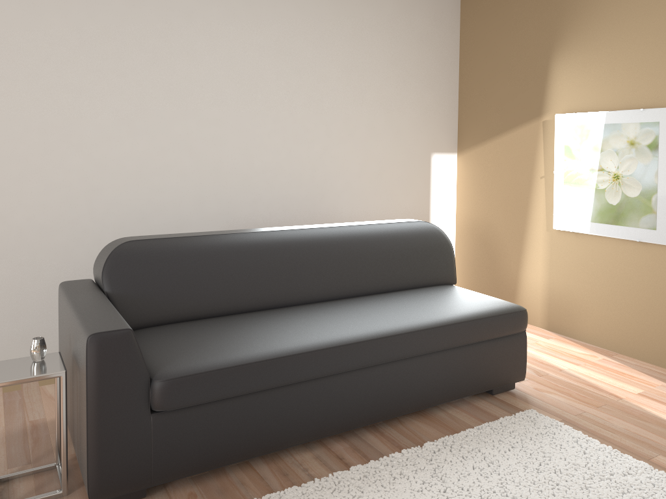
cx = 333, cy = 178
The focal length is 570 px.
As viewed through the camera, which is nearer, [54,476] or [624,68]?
[54,476]

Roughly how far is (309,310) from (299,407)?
1.92ft

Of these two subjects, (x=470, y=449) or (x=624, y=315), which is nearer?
(x=470, y=449)

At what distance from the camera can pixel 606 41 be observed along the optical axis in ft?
12.2

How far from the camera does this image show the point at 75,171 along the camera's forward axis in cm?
338

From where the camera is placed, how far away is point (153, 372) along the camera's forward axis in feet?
6.90

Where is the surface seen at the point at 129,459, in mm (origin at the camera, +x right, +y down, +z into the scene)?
(-720, 992, 2020)

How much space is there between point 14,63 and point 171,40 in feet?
2.96

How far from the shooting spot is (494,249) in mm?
4584

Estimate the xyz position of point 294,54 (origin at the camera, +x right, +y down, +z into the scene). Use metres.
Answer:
(-0.27, -0.89, 4.09)

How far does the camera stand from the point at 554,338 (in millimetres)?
3984

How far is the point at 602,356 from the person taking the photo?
3.63 metres

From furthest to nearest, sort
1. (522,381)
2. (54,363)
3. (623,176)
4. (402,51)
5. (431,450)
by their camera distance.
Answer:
1. (402,51)
2. (623,176)
3. (522,381)
4. (431,450)
5. (54,363)

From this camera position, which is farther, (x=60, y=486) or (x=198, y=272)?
(x=198, y=272)

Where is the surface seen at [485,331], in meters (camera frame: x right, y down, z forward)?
(0.77, 0.77, 2.87)

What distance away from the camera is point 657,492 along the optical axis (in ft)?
6.95

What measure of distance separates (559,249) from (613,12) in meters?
1.63

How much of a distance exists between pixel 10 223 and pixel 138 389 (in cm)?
171

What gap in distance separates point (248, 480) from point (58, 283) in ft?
5.92

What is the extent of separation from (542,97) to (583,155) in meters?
0.56

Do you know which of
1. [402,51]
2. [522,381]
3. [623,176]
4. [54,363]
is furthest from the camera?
[402,51]

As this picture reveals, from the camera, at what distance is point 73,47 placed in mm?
3343

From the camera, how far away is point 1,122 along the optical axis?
318 centimetres
